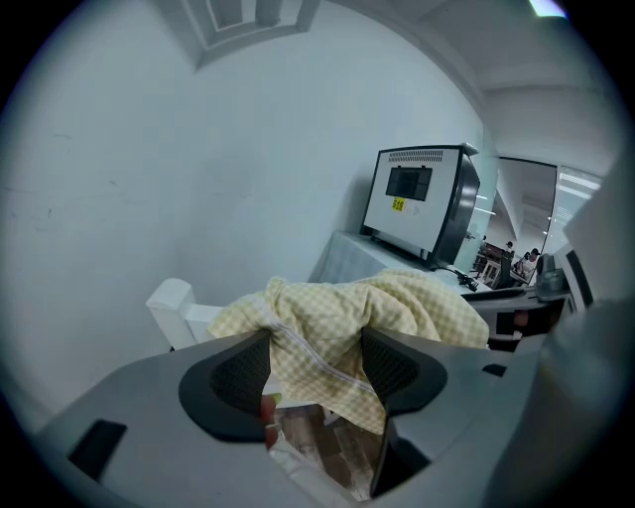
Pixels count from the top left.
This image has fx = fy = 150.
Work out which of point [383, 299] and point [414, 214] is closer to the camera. The nearer one is point [383, 299].
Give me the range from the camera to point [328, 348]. That's 3.4 in.
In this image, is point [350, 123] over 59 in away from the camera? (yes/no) no
